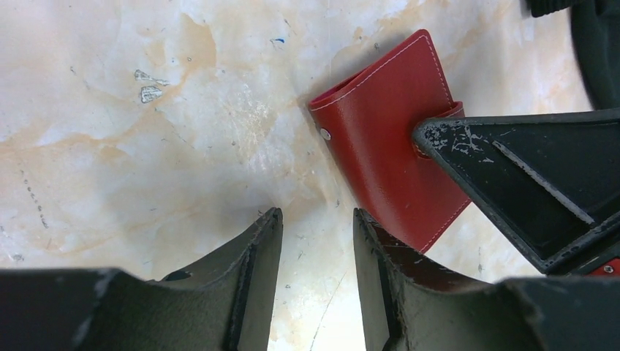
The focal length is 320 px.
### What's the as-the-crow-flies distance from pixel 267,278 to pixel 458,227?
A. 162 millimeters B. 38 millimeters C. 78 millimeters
A. 162 millimeters

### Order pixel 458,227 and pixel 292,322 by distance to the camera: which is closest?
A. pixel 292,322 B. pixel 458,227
A. pixel 292,322

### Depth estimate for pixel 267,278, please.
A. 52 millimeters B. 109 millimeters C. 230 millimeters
B. 109 millimeters

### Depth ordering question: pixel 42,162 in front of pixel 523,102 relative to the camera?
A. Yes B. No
A. Yes

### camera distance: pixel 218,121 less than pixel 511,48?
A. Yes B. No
A. Yes

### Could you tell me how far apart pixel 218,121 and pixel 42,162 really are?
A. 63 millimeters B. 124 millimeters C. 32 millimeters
A. 63 millimeters

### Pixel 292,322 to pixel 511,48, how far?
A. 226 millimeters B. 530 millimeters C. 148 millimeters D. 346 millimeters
A. 226 millimeters

